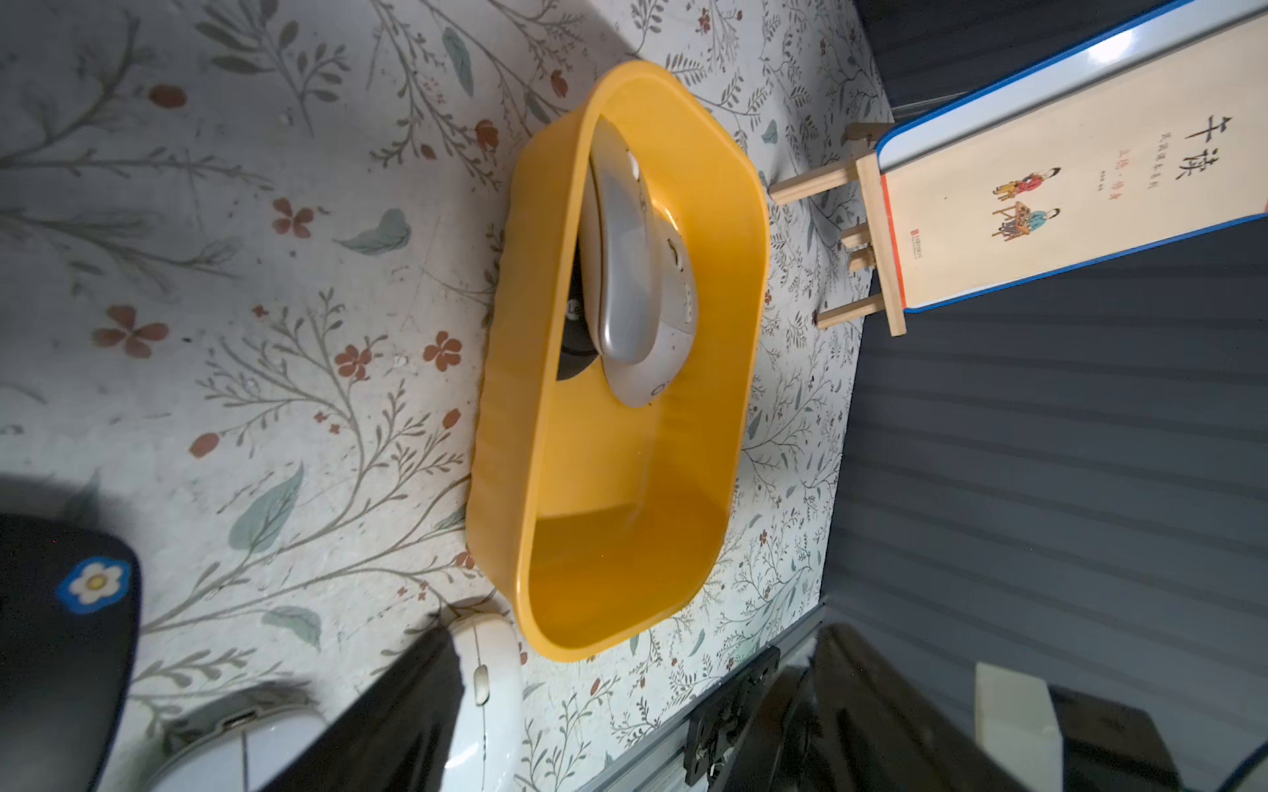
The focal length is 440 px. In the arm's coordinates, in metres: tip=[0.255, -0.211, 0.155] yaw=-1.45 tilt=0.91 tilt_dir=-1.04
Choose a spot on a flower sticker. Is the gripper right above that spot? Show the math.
Flower sticker: at (107, 575)
Spot straight below the gripper: (377, 492)
Error right in the picture ≈ -0.072 m
Error up in the picture ≈ 0.003 m
Picture right, in the arm's axes = (cos(yaw), sin(yaw)) = (cos(-1.45), sin(-1.45)) = (0.121, -0.993)
Picture up, in the arm's axes = (-sin(yaw), cos(yaw)) = (0.993, 0.121)
Move = error right · picture right + error up · picture up = -0.072 · (0.121, -0.993) + 0.003 · (0.993, 0.121) = (-0.006, 0.072) m
New position = tip + move = (0.255, -0.211) + (-0.006, 0.072) = (0.249, -0.139) m
Distance to move = √((-0.006)² + 0.072²) = 0.072 m
Lined up (within 0.02 m)? 0.072 ≥ 0.02, so no
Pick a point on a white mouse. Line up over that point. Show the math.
White mouse: at (482, 749)
Spot straight below the gripper: (377, 492)
Error right in the picture ≈ 0.026 m
Error up in the picture ≈ -0.116 m
Picture right, in the arm's axes = (cos(yaw), sin(yaw)) = (cos(-1.45), sin(-1.45)) = (0.121, -0.993)
Picture up, in the arm's axes = (-sin(yaw), cos(yaw)) = (0.993, 0.121)
Move = error right · picture right + error up · picture up = 0.026 · (0.121, -0.993) + (-0.116) · (0.993, 0.121) = (-0.112, -0.040) m
New position = tip + move = (0.255, -0.211) + (-0.112, -0.040) = (0.143, -0.251) m
Distance to move = √((-0.112)² + (-0.040)²) = 0.119 m
Lined up to begin with (within 0.02 m)? 0.119 ≥ 0.02, so no
